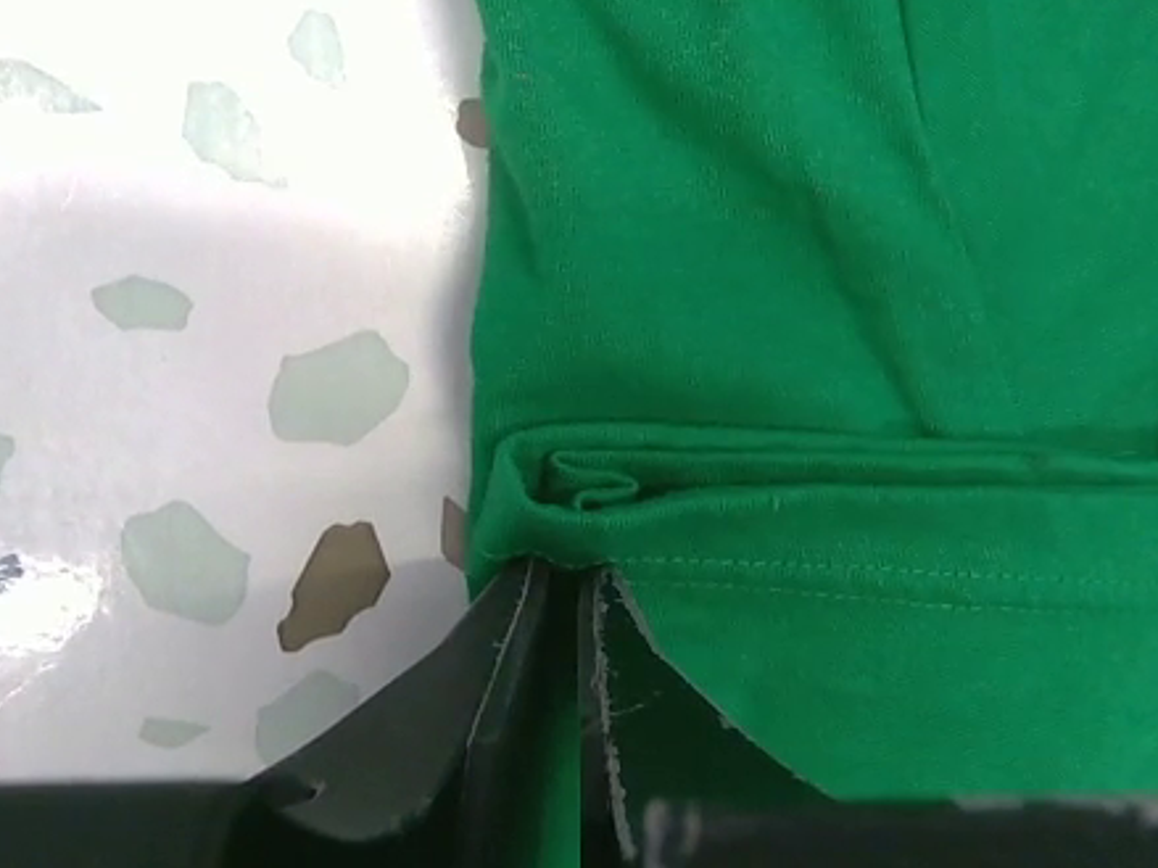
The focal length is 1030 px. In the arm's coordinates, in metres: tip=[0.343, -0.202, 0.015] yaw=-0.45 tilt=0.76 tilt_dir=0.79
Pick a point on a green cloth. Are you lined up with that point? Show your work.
Green cloth: pixel (961, 304)
Spot straight below the gripper: (555, 580)
Offset right in the image ≈ 0.062 m
Offset up in the image ≈ 0.041 m
Image right, in the arm's axes = (cos(yaw), sin(yaw)) = (cos(-0.45), sin(-0.45)) = (0.900, -0.435)
Image up, in the arm's axes = (-sin(yaw), cos(yaw)) = (0.435, 0.900)
Move = offset right * image right + offset up * image up = 0.062 * (0.900, -0.435) + 0.041 * (0.435, 0.900) = (0.074, 0.010) m
New position = tip + move = (0.343, -0.202) + (0.074, 0.010) = (0.417, -0.192) m
Distance to move = sqrt(0.074^2 + 0.010^2) = 0.075 m
Lined up (within 0.02 m)? 0.075 >= 0.02, so no
